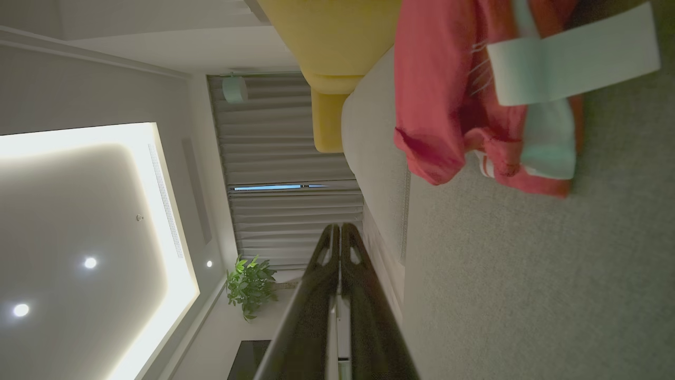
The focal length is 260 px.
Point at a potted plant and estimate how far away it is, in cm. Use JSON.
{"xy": [249, 280], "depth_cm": 335.8}
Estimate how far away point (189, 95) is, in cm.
331.0
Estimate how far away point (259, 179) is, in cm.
377.4
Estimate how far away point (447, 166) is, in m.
0.157
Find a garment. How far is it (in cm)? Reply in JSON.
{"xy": [453, 120], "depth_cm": 14.0}
